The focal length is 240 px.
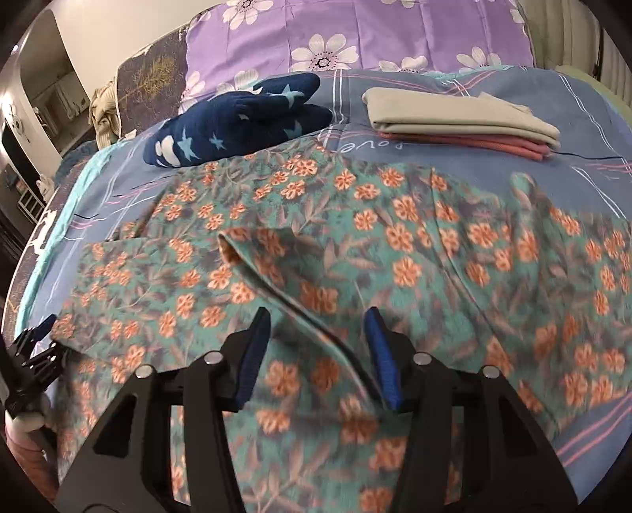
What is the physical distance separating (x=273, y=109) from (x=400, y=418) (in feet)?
1.087

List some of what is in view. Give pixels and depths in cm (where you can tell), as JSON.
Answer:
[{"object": "half-folded floral garment", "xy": [395, 245], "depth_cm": 13.8}, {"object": "purple flowered pillow", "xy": [355, 35]}]

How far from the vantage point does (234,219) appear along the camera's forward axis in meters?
0.191

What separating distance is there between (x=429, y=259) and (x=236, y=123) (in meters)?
0.249

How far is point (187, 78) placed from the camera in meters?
0.728

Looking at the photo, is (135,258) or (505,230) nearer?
(505,230)

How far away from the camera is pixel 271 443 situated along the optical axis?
0.298 feet

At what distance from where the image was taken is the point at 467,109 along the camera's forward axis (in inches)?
7.31

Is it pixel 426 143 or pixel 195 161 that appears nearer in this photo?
pixel 426 143

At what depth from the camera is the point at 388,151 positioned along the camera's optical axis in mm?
202

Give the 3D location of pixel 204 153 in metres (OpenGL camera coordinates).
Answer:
(-0.156, 0.135, -0.292)

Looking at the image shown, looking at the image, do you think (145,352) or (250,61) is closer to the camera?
(145,352)

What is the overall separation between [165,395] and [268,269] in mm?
80

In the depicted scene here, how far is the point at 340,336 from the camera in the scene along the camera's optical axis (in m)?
0.118

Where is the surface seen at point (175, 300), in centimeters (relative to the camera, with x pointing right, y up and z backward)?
(-10.5, -3.7, -15.5)

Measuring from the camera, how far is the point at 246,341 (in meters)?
0.089

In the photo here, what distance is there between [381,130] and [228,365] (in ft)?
0.697

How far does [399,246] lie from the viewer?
5.36 inches
